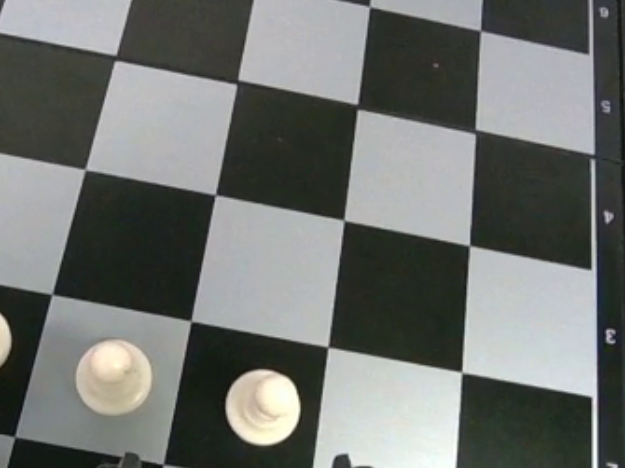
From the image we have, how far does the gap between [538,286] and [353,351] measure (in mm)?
50

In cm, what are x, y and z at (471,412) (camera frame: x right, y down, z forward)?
(3.5, 4.0, 16.8)

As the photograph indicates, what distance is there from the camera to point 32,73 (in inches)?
6.93

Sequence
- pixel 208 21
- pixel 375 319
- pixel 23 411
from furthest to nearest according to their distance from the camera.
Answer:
pixel 208 21, pixel 375 319, pixel 23 411

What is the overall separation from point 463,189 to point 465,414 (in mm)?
56

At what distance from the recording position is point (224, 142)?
17.9 centimetres

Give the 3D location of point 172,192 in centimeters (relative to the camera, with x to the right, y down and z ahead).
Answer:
(-3.3, -1.0, 17.2)

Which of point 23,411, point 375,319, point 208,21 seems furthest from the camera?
point 208,21

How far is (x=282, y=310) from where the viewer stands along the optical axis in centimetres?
16.7

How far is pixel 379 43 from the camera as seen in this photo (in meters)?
0.199

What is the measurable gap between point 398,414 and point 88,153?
0.094m

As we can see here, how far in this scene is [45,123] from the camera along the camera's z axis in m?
0.172

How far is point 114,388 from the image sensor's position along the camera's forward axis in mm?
142

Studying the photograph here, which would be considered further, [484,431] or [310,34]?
[310,34]

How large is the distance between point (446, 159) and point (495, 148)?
0.046 ft

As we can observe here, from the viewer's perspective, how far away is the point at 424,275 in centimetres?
17.7

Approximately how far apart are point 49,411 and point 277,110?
9.0 centimetres

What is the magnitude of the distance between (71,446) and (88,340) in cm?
2.3

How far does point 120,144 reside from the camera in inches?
6.84

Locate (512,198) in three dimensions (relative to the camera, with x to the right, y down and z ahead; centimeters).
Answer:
(5.0, -0.9, 19.0)

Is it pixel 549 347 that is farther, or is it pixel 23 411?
pixel 549 347

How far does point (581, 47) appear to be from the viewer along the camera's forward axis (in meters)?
0.213
